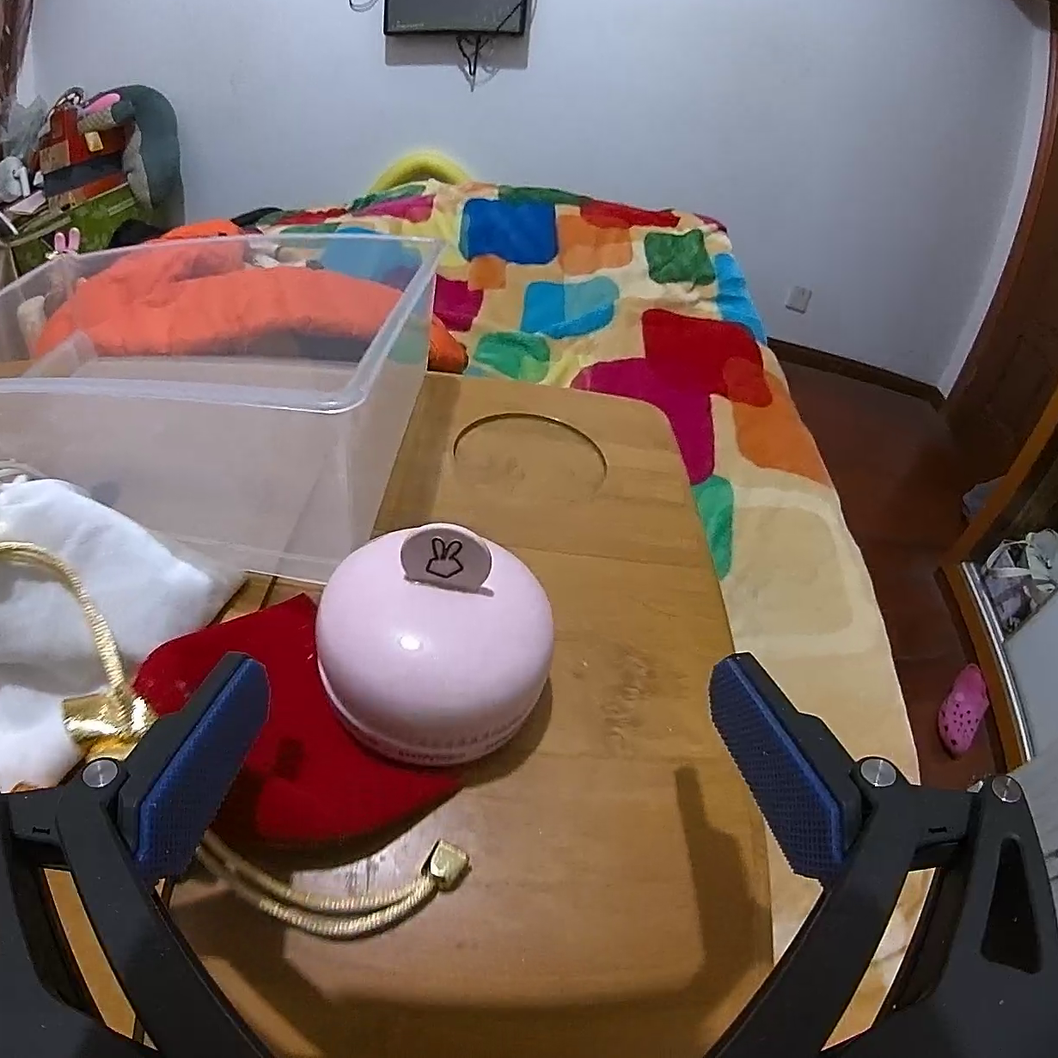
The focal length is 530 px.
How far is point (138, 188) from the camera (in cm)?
120.3
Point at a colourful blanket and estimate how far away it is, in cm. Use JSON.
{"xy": [556, 287], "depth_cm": 64.7}
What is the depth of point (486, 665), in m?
0.113
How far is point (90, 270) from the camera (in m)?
0.231
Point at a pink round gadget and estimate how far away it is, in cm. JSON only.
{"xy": [432, 625], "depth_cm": 11.5}
